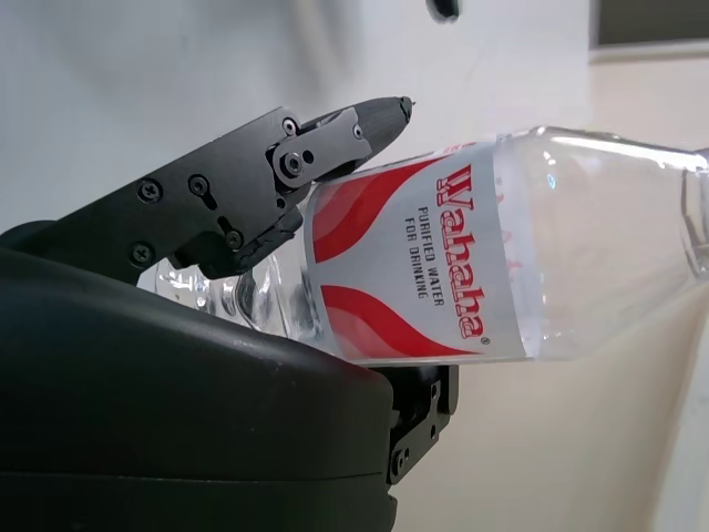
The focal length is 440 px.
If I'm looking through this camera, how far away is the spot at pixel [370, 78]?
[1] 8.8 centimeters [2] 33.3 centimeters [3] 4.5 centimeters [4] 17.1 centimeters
2
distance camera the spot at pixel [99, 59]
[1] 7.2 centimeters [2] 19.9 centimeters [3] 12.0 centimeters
2
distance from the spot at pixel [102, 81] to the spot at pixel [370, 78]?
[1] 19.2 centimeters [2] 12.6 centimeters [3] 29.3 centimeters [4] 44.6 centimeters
1
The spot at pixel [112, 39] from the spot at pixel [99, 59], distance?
1.2 centimeters
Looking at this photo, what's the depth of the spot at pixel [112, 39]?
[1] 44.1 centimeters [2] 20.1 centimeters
2
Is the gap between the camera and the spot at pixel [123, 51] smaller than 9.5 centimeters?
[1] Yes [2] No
2
